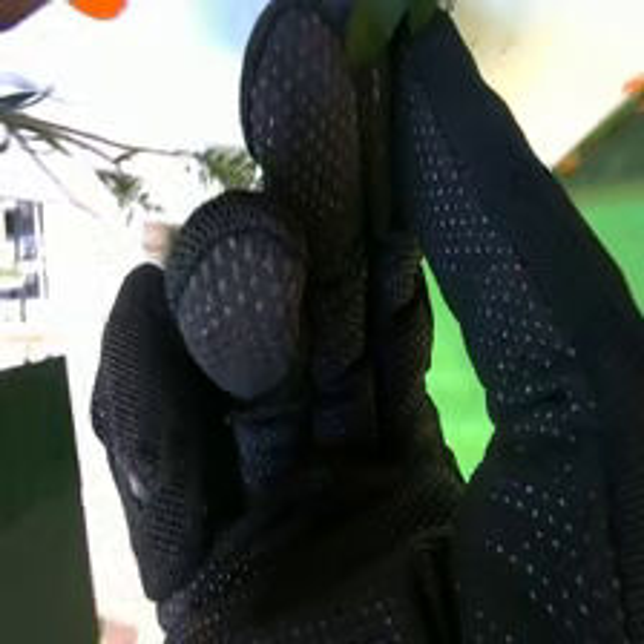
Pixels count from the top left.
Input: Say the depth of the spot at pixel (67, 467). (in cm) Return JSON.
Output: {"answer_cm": 62.0}
